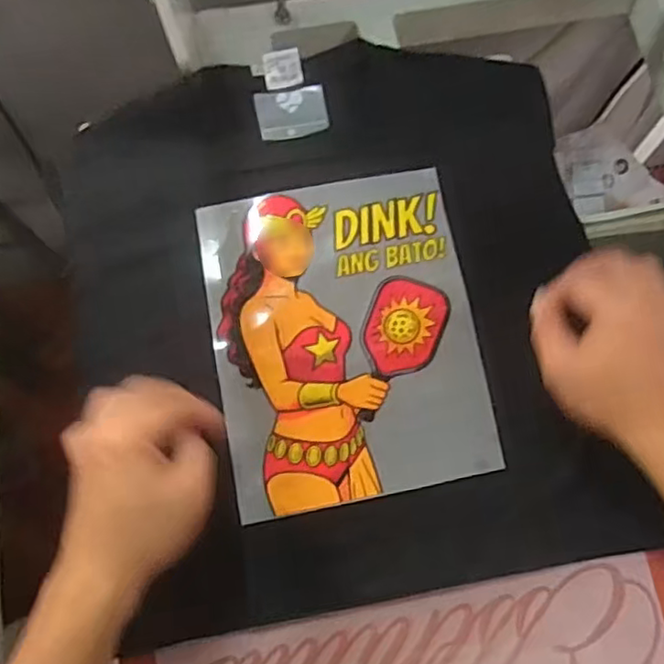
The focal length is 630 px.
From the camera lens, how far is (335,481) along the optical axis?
18.04 inches

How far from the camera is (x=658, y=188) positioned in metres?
1.07

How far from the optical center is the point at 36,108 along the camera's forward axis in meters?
0.86

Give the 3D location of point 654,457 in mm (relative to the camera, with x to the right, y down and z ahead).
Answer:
(194, 75, 375)

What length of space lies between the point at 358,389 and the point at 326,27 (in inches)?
18.46

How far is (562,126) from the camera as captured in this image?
1.26 m

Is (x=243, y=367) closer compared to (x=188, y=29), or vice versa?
(x=243, y=367)

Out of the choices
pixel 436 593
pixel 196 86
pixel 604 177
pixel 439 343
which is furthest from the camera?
pixel 604 177

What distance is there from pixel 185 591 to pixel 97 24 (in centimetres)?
73.5

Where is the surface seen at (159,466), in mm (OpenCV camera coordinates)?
(-100, 79, 370)

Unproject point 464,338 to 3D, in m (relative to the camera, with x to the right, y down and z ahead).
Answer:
(0.103, 0.005, 0.486)

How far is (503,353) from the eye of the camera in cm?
47.8

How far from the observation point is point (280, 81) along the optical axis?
1.886 ft

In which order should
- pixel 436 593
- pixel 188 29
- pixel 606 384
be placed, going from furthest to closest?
pixel 188 29 → pixel 436 593 → pixel 606 384

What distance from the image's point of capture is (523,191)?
0.51 m

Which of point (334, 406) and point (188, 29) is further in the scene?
point (188, 29)

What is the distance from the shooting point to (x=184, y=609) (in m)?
0.44

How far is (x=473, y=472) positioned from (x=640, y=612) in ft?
0.48

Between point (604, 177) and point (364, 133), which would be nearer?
point (364, 133)

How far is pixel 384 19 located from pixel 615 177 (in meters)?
0.56

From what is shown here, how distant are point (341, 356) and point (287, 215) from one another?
0.12 meters

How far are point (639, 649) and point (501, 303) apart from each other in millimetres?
260

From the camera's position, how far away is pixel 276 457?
1.529 ft
